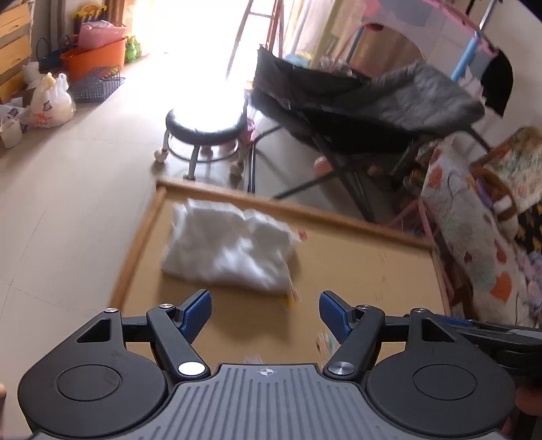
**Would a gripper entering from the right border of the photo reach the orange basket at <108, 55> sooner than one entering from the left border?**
No.

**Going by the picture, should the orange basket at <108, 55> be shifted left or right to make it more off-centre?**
Left.

